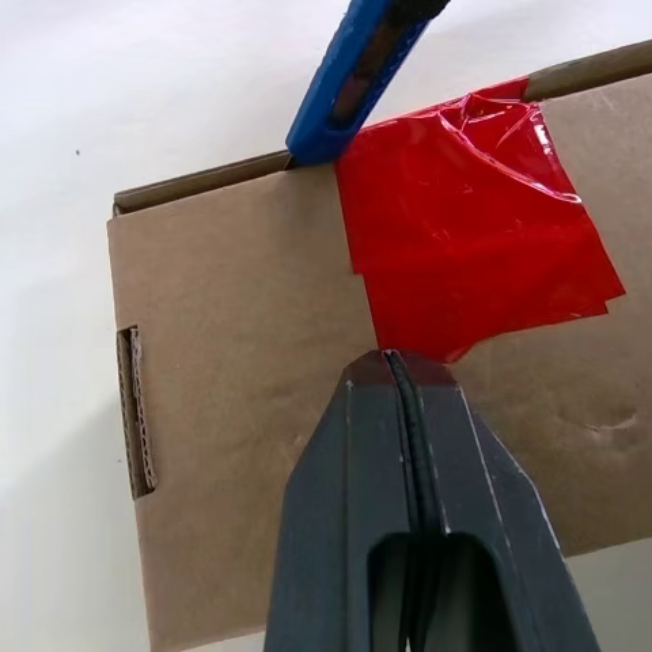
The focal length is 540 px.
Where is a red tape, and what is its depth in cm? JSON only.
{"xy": [469, 219], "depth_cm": 11.0}
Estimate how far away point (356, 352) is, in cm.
10.2
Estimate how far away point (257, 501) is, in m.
0.096
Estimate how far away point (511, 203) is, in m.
0.110
